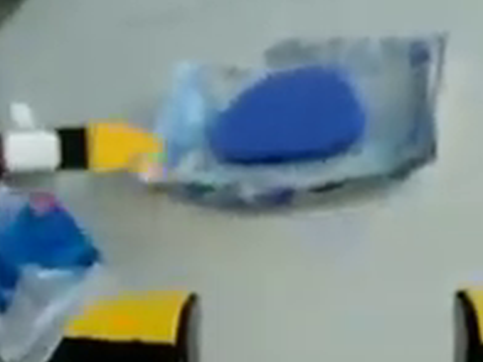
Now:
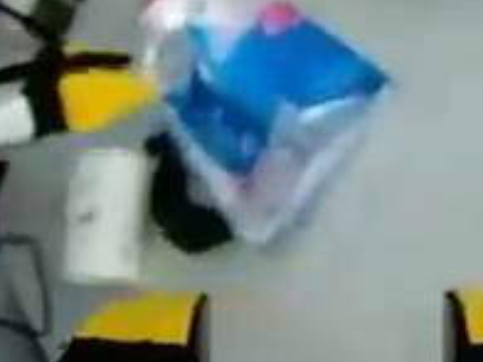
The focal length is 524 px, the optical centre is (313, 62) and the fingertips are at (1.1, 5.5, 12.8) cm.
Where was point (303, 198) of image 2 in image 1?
[39, 335]
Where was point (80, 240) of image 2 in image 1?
out of view
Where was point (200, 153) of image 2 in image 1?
out of view
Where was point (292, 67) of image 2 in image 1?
[44, 242]
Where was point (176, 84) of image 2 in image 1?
out of view
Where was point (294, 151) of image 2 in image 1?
[33, 299]
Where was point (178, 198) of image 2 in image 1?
out of view
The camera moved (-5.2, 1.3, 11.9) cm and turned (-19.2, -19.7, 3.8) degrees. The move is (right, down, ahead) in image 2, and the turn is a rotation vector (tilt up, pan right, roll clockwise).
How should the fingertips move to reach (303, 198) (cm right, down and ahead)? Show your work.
Match in image 1: (39, 335)
Lens distortion: too large to triangulate
Depth by eye ≈ 23.4 cm
Right of the camera = (x - centre x) × depth / focal length = (303 - 313) × 23.4 / 524 = -0.4 cm
Down from the camera = (y - centre y) × depth / focal length = (198 - 62) × 23.4 / 524 = 6.1 cm
Offset = (right, down, depth) - fingertips = (-0.4, 6.1, 23.4) - (1.1, 5.5, 12.8) = (-1.5, 0.6, 10.6) cm
Is that point where the fingertips would close? no
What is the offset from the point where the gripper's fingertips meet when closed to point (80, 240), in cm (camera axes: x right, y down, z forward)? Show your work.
Match in image 1: out of view, so can't triangulate
Depth by eye ≈ 29.2 cm
Right of the camera ≈ -14.6 cm
Down from the camera ≈ 11.2 cm
Offset = (right, down, depth) - fingertips = (-14.6, 11.2, 29.2) - (1.1, 5.5, 12.8) = (-15.7, 5.7, 16.4) cm
Is that point where the fingertips would close? no
